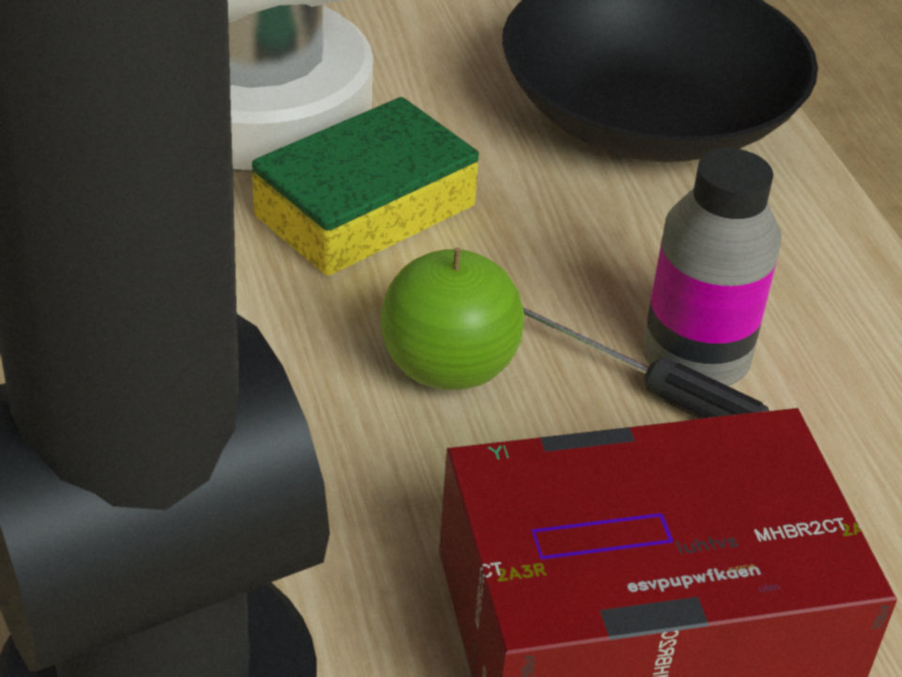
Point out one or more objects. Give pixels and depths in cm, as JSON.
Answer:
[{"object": "bowl", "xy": [660, 71], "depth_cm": 86.4}, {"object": "bottle", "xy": [715, 268], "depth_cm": 64.4}]

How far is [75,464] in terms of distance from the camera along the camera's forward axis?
0.417m

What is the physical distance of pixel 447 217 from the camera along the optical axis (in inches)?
30.03

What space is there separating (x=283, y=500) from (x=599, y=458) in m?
0.162

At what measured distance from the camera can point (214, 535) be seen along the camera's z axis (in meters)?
0.440

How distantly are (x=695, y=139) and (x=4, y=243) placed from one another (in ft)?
1.463

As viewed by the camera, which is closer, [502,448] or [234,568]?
[234,568]

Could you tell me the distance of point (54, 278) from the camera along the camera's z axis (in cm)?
37.2

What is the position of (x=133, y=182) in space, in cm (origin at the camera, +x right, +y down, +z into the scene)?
(-7.0, -3.4, 35.4)

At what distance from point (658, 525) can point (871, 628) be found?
79 millimetres

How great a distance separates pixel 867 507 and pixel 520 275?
191 millimetres

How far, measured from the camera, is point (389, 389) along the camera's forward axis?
678mm

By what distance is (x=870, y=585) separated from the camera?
537 millimetres

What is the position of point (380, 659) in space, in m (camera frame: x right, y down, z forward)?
(-0.025, 0.115, 0.575)

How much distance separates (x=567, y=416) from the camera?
672 millimetres

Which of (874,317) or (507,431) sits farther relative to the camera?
(874,317)

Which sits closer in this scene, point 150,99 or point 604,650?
point 150,99

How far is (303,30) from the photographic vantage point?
769 mm
